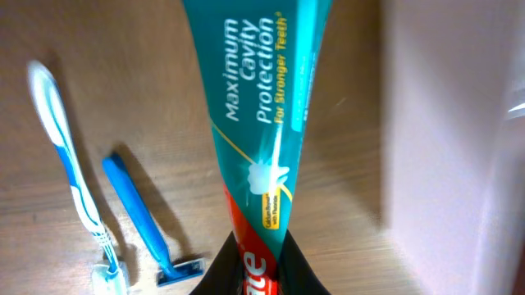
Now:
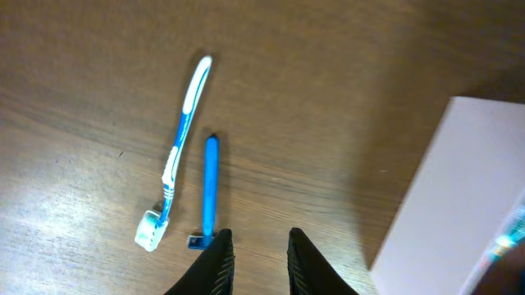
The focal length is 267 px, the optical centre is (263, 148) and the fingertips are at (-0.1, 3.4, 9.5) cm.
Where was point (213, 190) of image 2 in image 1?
[142, 216]
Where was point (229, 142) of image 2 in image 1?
[132, 153]
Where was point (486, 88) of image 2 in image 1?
out of view
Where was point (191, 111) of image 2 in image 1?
[64, 139]
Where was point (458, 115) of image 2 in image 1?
out of view
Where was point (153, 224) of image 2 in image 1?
[104, 279]
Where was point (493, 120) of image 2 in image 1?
out of view
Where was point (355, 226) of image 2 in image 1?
[341, 186]
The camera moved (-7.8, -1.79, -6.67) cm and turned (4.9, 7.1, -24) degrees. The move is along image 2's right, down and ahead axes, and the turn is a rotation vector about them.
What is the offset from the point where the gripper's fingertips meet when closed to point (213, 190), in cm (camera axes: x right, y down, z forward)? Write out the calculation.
Same point in image 1: (142, 216)
Lens distortion: small
With the camera's turn undone = (142, 216) rotated by (-4.9, -7.1, 24) degrees = (73, 178)
Shift in x = 73 − 213 = -140 px
Pixels from centre = 73 − 263 = -190 px
Depth = (focal length × move right − pixels from centre × move ahead) ÷ shift = (267 × (-7.8) − (-190) × (-6.67)) ÷ (-140) = (-2082.6 − 1267.3) ÷ (-140) = -3349.9 ÷ (-140) = 23.9 cm
Right of the camera = (x − centre x) × depth ÷ focal length = (213 − 263) × 23.9 ÷ 267 = -4.5 cm
Down from the camera = (y − centre y) × depth ÷ focal length = (190 − 148) × 23.9 ÷ 267 = 3.8 cm
From the fingertips = (right, down, depth) − fingertips = (-4.5, 3.8, 23.9) − (-0.1, 3.4, 9.5) = (-4.4, 0.4, 14.4) cm
Between the fingers? no
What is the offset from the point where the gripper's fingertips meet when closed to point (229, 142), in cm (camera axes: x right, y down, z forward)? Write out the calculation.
Same point in image 1: (132, 153)
Lens distortion: small
With the camera's turn undone = (132, 153) rotated by (-4.9, -7.1, 24) degrees = (95, 112)
Shift in x = 95 − 229 = -134 px
Pixels from centre = 95 − 263 = -168 px
Depth = (focal length × move right − pixels from centre × move ahead) ÷ shift = (267 × (-7.8) − (-168) × (-6.67)) ÷ (-134) = (-2082.6 − 1120.56) ÷ (-134) = -3203.16 ÷ (-134) = 23.9 cm
Right of the camera = (x − centre x) × depth ÷ focal length = (229 − 263) × 23.9 ÷ 267 = -3.0 cm
Down from the camera = (y − centre y) × depth ÷ focal length = (142 − 148) × 23.9 ÷ 267 = -0.5 cm
From the fingertips = (right, down, depth) − fingertips = (-3.0, -0.5, 23.9) − (-0.1, 3.4, 9.5) = (-2.9, -3.9, 14.4) cm
Between the fingers? no
